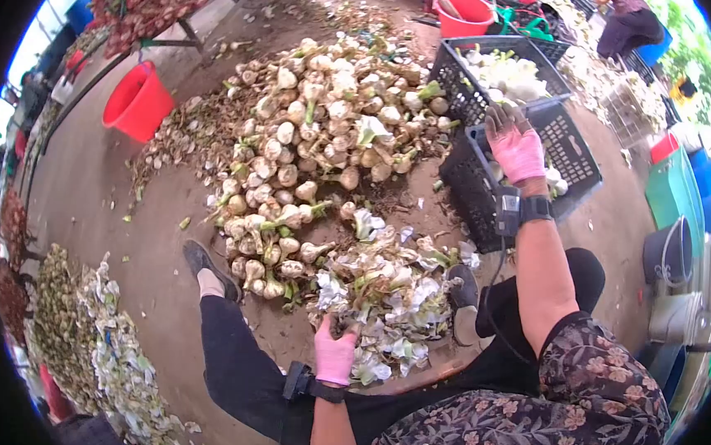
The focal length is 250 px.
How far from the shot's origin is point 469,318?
570mm

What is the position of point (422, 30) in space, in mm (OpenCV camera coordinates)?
(288, -854, 865)

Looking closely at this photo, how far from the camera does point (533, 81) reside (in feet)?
1.981

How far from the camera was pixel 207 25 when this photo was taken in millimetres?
928

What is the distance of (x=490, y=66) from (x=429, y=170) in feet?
1.446

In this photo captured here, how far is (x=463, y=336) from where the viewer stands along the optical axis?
56.2cm

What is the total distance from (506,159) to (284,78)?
574 mm

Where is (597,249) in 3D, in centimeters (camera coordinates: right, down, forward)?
(97.7, 12.7, 67.1)

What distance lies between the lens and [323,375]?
0.329 meters

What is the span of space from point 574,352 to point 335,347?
0.315 meters

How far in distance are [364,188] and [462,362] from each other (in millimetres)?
518

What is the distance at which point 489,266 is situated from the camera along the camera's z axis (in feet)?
2.208

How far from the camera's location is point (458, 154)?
0.611 metres

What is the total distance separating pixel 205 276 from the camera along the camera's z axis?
0.586m

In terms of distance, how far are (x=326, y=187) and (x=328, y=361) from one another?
1.601 feet

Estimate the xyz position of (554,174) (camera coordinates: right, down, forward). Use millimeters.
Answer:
(652, -150, 634)

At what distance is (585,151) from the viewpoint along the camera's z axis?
513 millimetres

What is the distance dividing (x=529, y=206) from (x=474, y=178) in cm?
29.5

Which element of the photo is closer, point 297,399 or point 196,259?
point 297,399

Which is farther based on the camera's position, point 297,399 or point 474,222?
point 474,222
